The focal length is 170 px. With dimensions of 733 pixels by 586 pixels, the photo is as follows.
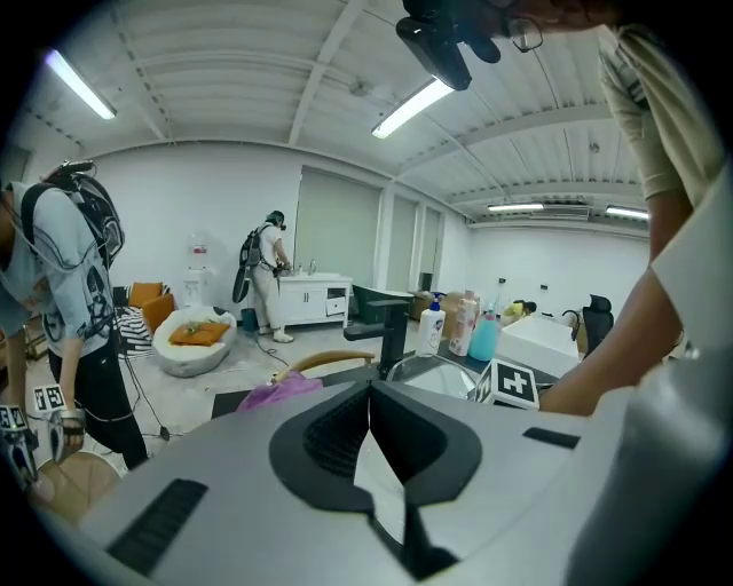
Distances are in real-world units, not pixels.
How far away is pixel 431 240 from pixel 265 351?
4.068 meters

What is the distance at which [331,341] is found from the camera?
212.5 cm

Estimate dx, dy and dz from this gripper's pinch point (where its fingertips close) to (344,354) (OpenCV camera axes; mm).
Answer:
(-88, 181, 528)

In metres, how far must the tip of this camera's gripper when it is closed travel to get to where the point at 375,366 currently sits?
0.358

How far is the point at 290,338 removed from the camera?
1.977 m

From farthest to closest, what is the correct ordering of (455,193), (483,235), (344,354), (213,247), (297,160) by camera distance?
(483,235) > (455,193) > (297,160) > (213,247) > (344,354)

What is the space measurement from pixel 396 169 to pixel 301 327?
10.427ft

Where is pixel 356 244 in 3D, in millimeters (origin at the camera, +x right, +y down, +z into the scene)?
(-149, -886, 3012)

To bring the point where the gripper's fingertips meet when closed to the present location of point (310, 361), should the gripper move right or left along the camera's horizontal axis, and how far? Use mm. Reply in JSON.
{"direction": "left", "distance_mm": 201}

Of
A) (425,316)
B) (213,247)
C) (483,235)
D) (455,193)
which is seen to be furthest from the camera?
(483,235)

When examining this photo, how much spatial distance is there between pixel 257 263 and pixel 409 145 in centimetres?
269.5

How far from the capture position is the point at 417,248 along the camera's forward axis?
366.6 centimetres

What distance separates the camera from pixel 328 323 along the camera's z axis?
269.0 centimetres

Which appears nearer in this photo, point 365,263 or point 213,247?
point 213,247

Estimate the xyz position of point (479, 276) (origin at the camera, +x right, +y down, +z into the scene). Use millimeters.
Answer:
(3225, -485, 4321)

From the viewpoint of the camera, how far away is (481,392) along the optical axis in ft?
0.603

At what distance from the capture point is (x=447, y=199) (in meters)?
3.524

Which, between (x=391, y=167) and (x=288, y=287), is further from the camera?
(x=391, y=167)

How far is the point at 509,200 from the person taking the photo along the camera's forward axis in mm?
2663

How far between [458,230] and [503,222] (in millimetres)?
1192

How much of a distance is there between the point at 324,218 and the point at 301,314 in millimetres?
1586

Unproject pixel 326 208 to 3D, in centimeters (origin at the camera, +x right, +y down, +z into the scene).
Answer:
(-62.5, -139.5, 262.0)

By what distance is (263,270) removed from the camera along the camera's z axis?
5.884 ft

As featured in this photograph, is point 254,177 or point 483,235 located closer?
point 254,177

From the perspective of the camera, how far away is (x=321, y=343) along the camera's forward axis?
6.716 ft

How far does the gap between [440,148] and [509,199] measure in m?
1.923

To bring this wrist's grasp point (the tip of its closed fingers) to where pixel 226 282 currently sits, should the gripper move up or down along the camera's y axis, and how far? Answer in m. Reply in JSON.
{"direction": "up", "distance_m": 0.211}
